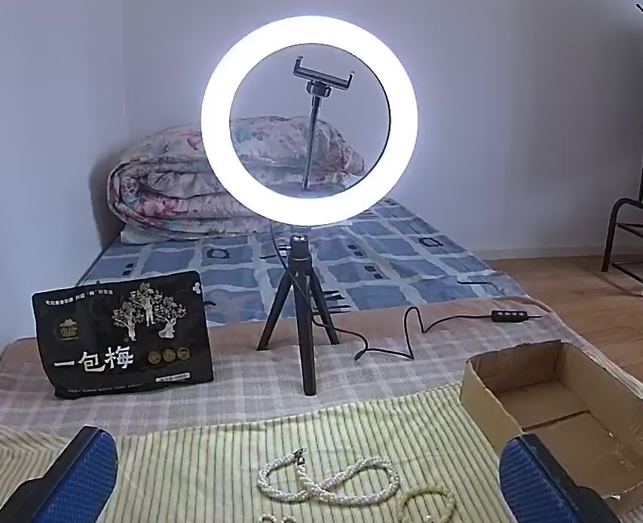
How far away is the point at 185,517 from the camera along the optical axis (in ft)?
1.231

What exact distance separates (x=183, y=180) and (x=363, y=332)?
760 millimetres

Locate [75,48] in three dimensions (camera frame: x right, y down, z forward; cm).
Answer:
(-63.8, -57.9, 101.5)

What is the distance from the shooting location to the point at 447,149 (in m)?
1.886

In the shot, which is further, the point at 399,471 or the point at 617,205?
the point at 617,205

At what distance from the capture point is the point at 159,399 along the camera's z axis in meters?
0.559

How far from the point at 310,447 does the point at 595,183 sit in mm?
2195

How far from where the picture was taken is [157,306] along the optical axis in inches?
22.64

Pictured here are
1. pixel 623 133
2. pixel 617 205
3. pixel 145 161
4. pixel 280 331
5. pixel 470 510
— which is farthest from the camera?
pixel 623 133

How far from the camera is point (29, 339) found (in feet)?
2.196

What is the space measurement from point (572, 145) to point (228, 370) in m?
2.022

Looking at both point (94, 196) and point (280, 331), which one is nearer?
point (280, 331)

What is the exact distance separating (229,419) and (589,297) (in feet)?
5.460

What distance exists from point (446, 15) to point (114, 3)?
4.217ft

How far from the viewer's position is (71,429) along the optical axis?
0.483 m

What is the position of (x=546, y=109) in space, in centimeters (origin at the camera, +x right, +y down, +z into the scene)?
(103.1, -71.7, 188.5)

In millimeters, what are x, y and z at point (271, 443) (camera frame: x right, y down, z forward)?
(-55, 201, 486)

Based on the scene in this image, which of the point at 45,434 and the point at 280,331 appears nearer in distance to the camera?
the point at 45,434

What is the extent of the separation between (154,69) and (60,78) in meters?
0.709

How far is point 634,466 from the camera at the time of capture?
0.396 meters

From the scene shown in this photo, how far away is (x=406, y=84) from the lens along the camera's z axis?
1.724ft

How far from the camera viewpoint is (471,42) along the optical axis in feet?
5.710

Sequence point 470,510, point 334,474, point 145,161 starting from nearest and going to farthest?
point 470,510 → point 334,474 → point 145,161
